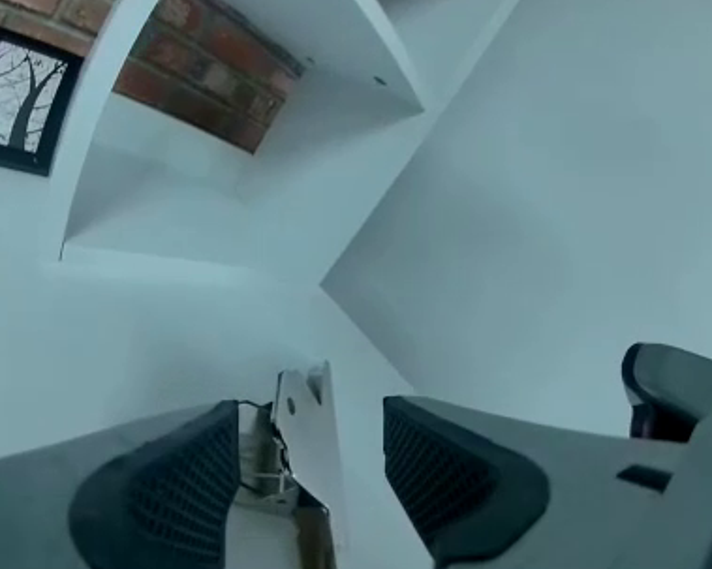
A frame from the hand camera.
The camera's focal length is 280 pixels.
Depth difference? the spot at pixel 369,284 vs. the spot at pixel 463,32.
My estimate is 41.2 cm.

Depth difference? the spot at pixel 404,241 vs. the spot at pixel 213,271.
My estimate is 40.6 cm.

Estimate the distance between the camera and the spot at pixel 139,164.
About 26.8 cm from the camera.

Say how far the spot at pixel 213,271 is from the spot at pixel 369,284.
Close to 47.0 cm.

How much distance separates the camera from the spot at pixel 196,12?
Depth: 25.4 cm.

